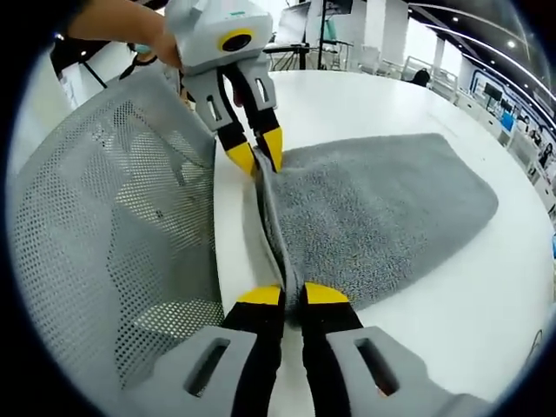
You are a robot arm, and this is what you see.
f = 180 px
Using depth, how far is the point at (437, 182) from the point at (402, 149)?
(A) 0.072m (B) 0.045m
(A) 0.072m
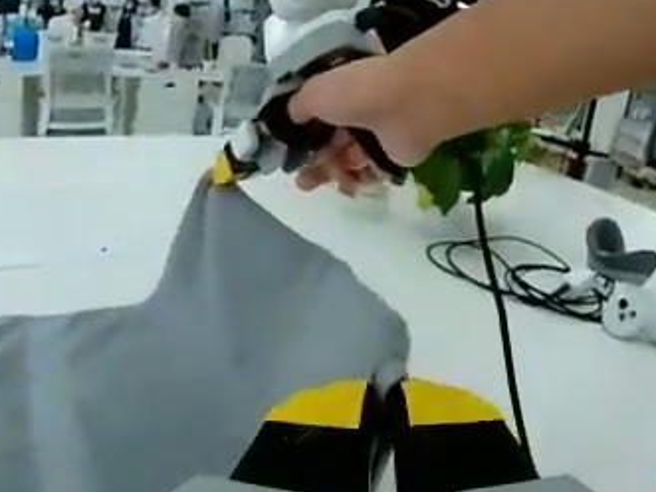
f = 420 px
Using depth, how far is the point at (587, 358) from the point at (143, 0)?
(A) 10.027m (B) 6.645m
(B) 6.645m
